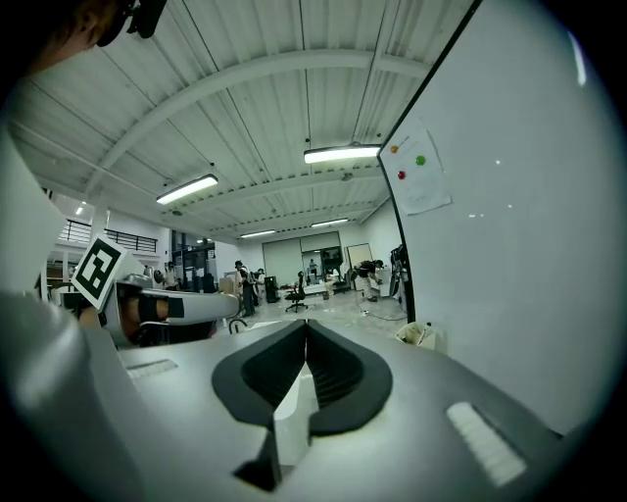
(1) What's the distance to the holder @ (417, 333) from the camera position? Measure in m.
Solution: 0.46
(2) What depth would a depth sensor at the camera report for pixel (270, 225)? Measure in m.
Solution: 4.34
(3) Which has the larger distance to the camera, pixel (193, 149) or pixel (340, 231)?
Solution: pixel (340, 231)
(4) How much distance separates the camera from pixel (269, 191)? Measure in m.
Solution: 2.62
